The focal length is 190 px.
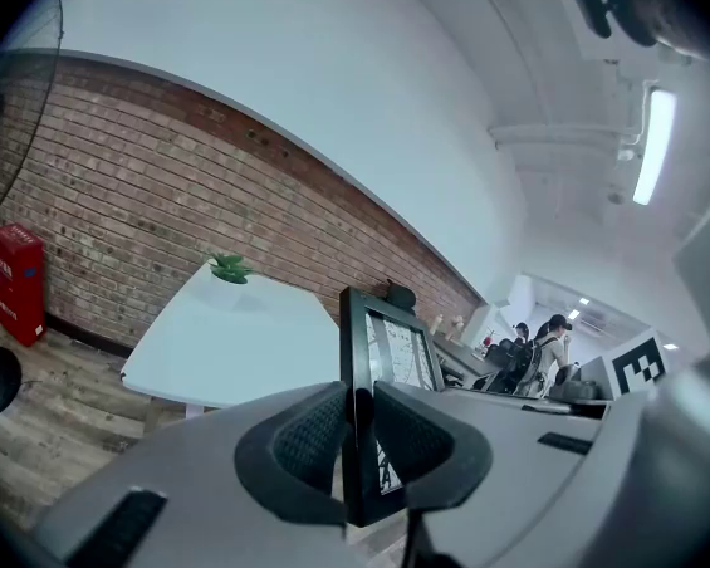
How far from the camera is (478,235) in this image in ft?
5.553

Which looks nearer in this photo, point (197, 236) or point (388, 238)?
point (197, 236)

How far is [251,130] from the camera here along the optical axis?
70.8cm

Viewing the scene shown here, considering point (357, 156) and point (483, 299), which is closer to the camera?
point (357, 156)

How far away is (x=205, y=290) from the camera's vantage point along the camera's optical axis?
52.4 centimetres

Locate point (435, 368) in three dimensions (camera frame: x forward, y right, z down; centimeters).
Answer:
(15.1, 7.1, 7.5)

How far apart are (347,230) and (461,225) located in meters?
1.061

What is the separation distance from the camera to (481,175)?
1436 millimetres

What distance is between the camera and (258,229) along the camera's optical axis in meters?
0.896

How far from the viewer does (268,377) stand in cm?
35.4

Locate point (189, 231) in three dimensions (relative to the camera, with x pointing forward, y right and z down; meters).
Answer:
(0.727, -0.791, -0.252)

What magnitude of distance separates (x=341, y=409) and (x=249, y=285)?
2.649 feet

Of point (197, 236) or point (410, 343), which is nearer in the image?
point (410, 343)

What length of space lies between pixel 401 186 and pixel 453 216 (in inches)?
24.09

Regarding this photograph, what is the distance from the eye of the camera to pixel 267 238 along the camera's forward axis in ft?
3.059

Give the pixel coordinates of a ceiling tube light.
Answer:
[650,147]

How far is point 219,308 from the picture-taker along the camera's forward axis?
1.559 ft

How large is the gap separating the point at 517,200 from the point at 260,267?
301.9 cm
